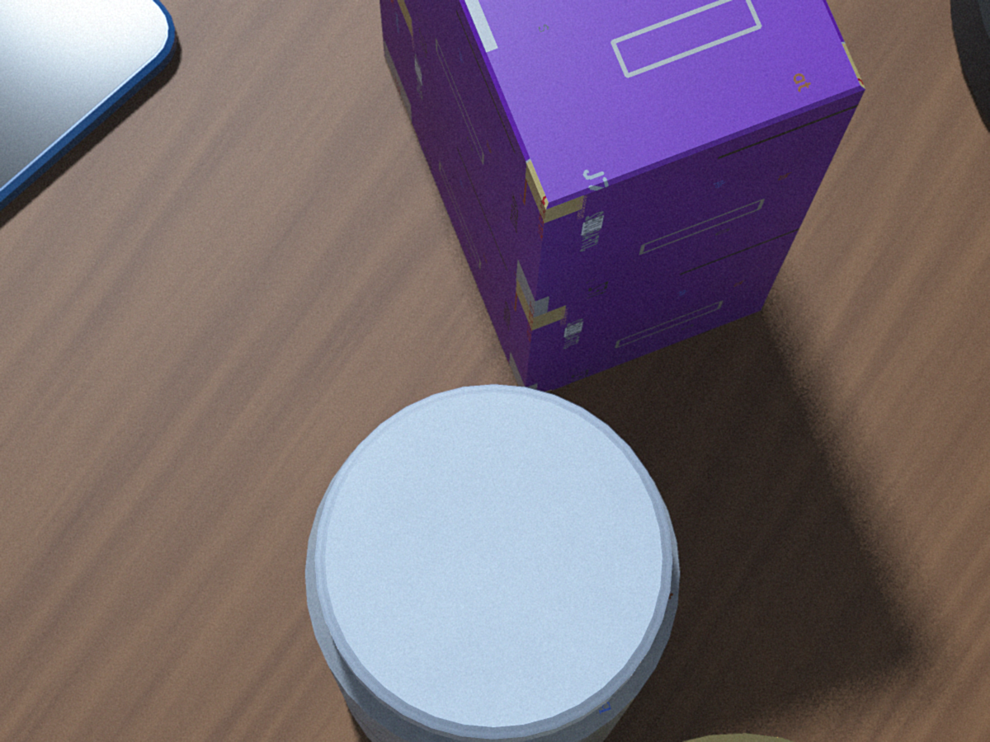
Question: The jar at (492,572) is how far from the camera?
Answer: 18.3 in

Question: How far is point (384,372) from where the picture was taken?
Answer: 23.8 in

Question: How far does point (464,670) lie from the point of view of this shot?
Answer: 18.1 in

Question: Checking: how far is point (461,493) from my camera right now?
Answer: 18.4 in

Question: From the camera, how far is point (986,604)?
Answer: 23.4 in

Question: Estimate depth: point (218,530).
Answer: 23.4 in

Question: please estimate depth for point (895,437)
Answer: 23.7 in

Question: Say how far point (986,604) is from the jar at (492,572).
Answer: 6.8 in

